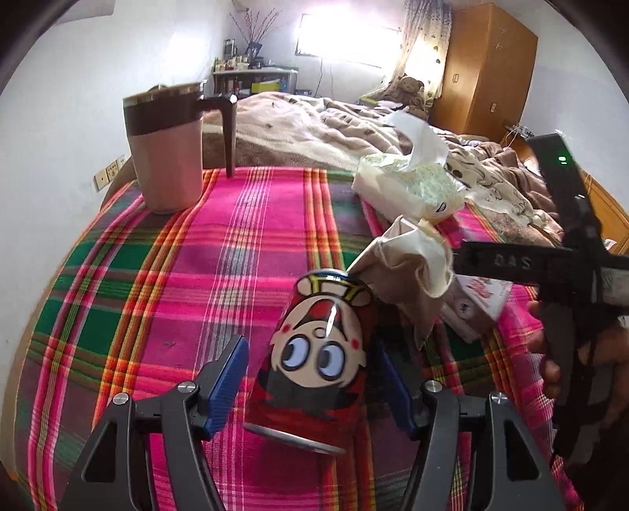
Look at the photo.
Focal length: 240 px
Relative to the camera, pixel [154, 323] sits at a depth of 137 millimetres.
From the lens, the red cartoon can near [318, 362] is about 91 millimetres away.
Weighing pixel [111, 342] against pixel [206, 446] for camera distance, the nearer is pixel [206, 446].
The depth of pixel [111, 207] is 218 millimetres.
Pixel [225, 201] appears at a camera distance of 238 millimetres.
